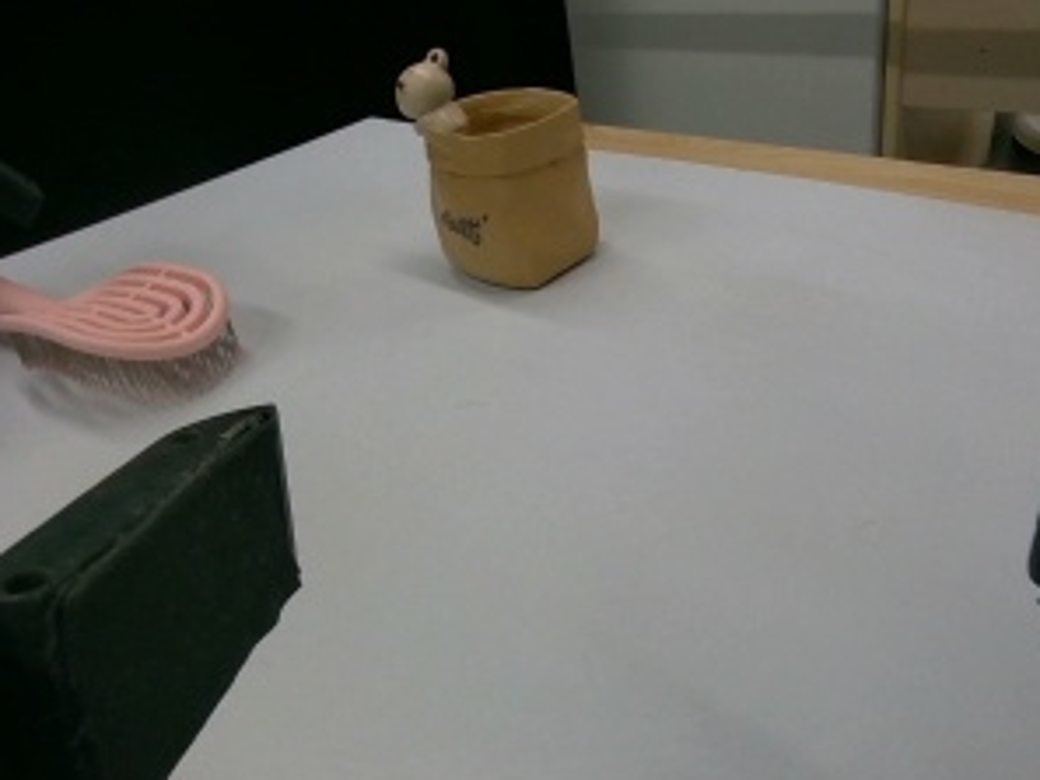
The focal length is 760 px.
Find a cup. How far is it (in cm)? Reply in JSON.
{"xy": [516, 190], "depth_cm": 34.0}
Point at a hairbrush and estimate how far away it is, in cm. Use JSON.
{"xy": [113, 316], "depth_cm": 35.5}
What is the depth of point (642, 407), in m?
0.278
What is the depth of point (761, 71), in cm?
152.3
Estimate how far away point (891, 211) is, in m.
0.381
